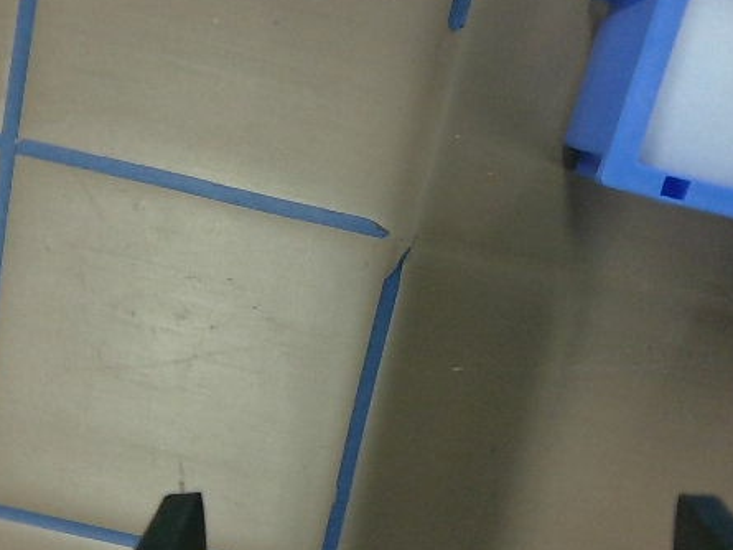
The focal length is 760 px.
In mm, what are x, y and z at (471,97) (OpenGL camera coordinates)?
(61, 102, -439)

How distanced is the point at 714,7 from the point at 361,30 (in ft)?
0.621

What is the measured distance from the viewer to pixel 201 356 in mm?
478

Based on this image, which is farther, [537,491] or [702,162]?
[537,491]

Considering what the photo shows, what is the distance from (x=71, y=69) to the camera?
1.456ft

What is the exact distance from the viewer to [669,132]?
414mm

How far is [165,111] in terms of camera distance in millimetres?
447

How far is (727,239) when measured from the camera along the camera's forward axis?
45.1cm

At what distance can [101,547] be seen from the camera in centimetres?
50.9

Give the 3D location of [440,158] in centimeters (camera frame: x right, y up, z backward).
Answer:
(4.3, 6.8, -44.7)

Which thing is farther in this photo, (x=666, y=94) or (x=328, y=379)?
(x=328, y=379)

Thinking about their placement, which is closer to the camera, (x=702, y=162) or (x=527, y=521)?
(x=702, y=162)

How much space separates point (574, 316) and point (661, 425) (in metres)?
0.090

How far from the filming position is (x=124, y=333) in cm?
47.7

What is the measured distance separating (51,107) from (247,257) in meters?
0.145

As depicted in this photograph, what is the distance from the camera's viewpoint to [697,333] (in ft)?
1.521

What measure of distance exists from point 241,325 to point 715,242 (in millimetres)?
289

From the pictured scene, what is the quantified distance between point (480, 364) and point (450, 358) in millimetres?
19

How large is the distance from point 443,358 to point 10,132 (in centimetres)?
29.5

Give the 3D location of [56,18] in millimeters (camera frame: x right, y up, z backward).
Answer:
(-179, 148, -438)

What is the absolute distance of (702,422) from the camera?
18.72 inches
